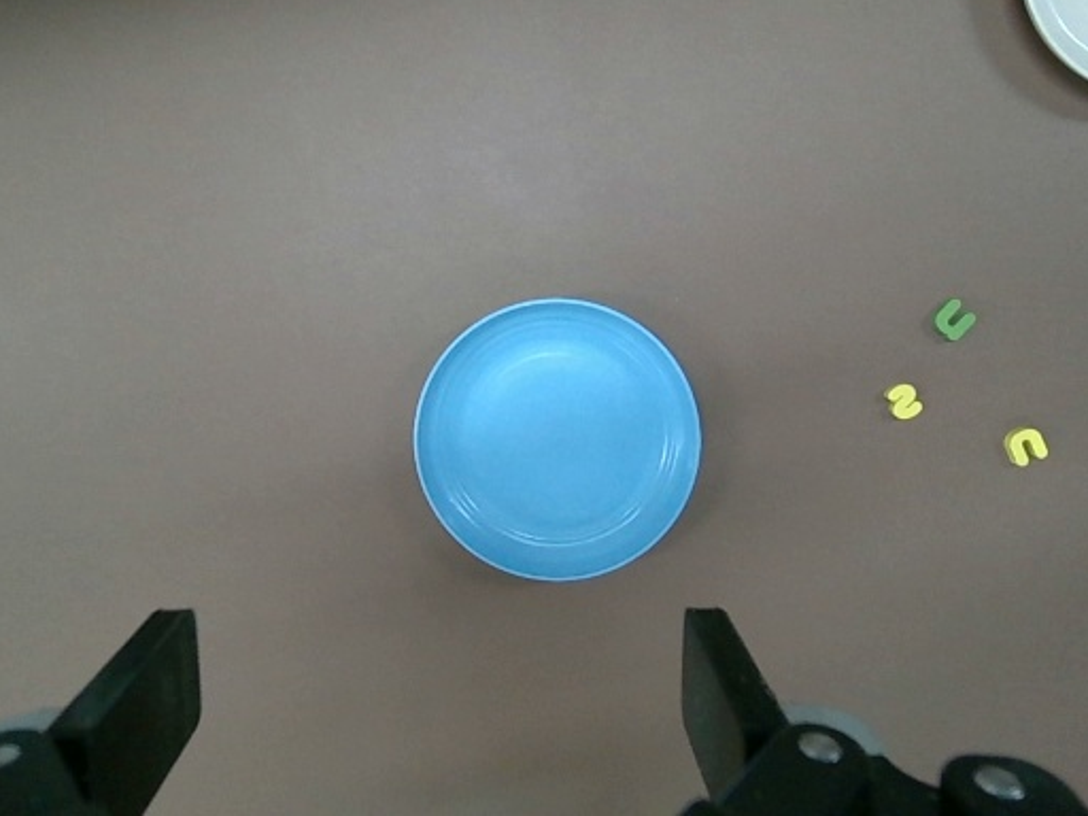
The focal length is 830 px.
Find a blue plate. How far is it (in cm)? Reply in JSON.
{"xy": [557, 428], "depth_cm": 58.7}
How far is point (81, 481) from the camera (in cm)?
60.8
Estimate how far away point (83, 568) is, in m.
0.611
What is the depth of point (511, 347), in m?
0.583
